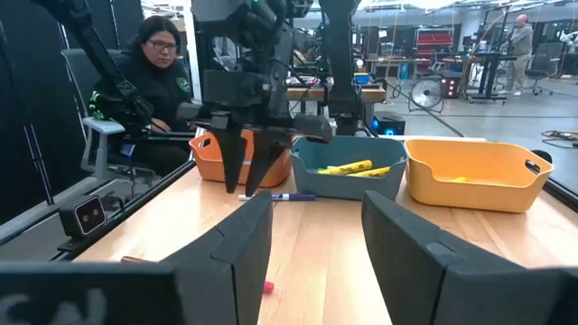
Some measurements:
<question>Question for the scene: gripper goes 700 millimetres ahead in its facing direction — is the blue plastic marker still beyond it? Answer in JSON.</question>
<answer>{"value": false}</answer>
